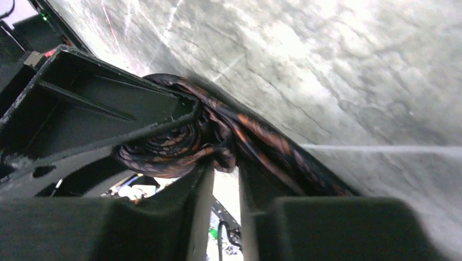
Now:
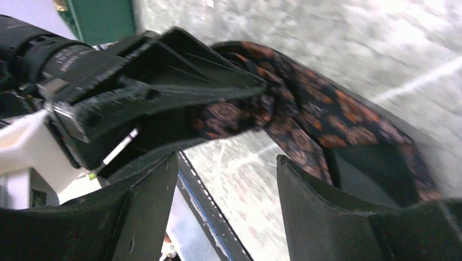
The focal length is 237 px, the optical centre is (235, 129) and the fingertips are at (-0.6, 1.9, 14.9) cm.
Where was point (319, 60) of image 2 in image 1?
[228, 81]
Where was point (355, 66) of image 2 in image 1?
[266, 103]
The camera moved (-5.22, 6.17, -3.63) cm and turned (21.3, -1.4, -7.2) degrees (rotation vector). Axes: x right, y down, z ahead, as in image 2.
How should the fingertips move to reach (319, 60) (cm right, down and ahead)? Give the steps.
Match in image 1: (228, 81)
Lens distortion: small
With the camera's turn undone = (228, 81) rotated by (-21.3, 1.4, 7.2) degrees = (234, 170)
Parallax in y = 170 - 60 = 110 px
Pixels from centre = 170 - 129 = 41 px
Depth = (focal length · move down - pixels from centre · move ahead) / parallax = (237 · 6.17 - 41 · (-3.63)) / 110 = (1462.29 - (-148.83)) / 110 = 1611.12 / 110 = 14.6 cm
Right of the camera = (x - centre x) · depth / focal length = (319 - 235) · 14.6 / 237 = 5.2 cm
Down from the camera = (y - centre y) · depth / focal length = (60 - 129) · 14.6 / 237 = -4.3 cm
Offset = (right, down, depth) - fingertips = (5.2, -4.3, 14.6) - (-0.6, 1.9, 14.9) = (5.8, -6.2, -0.3) cm
Is that point where the fingertips would close? no
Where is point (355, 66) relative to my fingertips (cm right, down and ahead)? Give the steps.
Match in image 1: (266, 103)
Lens distortion: small
With the camera's turn undone = (266, 103) rotated by (-21.3, 1.4, 7.2) degrees = (270, 197)
Parallax in y = 197 - 66 = 131 px
Pixels from centre = 197 - 129 = 68 px
Depth = (focal length · move down - pixels from centre · move ahead) / parallax = (237 · 6.17 - 68 · (-3.63)) / 131 = (1462.29 - (-246.84)) / 131 = 1709.13 / 131 = 13.0 cm
Right of the camera = (x - centre x) · depth / focal length = (355 - 235) · 13.0 / 237 = 6.6 cm
Down from the camera = (y - centre y) · depth / focal length = (66 - 129) · 13.0 / 237 = -3.5 cm
Offset = (right, down, depth) - fingertips = (6.6, -3.5, 13.0) - (-0.6, 1.9, 14.9) = (7.2, -5.4, -1.9) cm
Is that point where the fingertips would close? no
